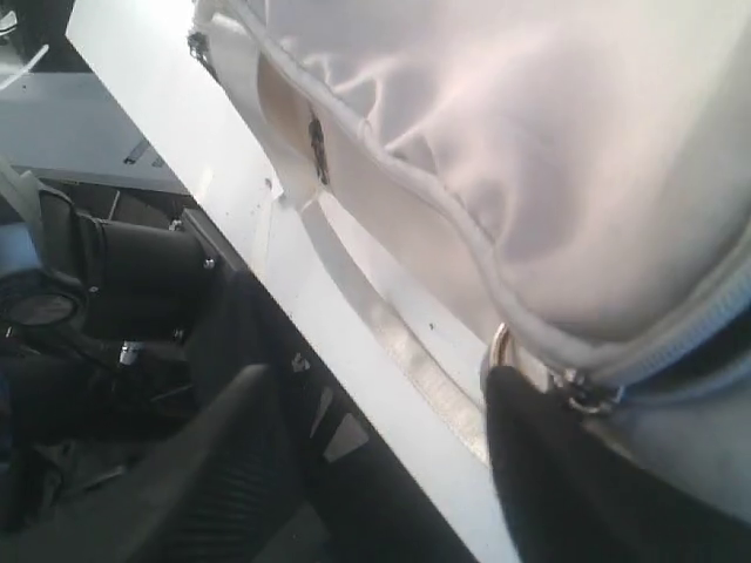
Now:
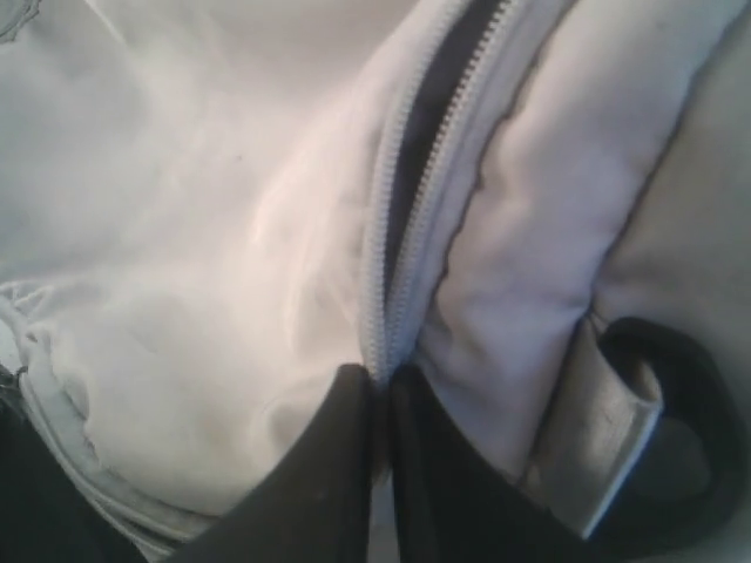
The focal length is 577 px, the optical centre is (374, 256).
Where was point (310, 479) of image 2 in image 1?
on the gripper
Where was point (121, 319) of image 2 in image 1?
[422, 90]
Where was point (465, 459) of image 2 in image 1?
on the gripper
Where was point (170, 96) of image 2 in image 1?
out of view
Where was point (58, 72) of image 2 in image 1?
out of view
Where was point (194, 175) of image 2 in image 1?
out of view
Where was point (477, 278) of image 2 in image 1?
out of view
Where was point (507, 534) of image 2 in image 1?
on the gripper
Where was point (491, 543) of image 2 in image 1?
on the gripper
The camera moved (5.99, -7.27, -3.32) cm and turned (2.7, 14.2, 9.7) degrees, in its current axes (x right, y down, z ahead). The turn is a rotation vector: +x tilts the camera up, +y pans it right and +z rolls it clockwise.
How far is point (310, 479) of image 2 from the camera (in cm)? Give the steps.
Same point in image 1: it moves with the camera, so can't triangulate
Depth: about 7.7 cm
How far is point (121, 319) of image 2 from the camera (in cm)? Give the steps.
Same point in image 1: (422, 90)
Lens distortion: small
Without the rotation = (422, 90) rotated by (-2.7, -14.2, -9.7) degrees = (252, 123)
Disparity in y = 123 - 319 = -196 px
Pixels from centre = 123 - 256 = -133 px
Depth = (focal length * move down - pixels from centre * move ahead) / disparity = (577 * (-7.27) - (-133) * (-3.32)) / (-196) = (-4194.79 - 441.56) / (-196) = -4636.35 / (-196) = 23.7 cm
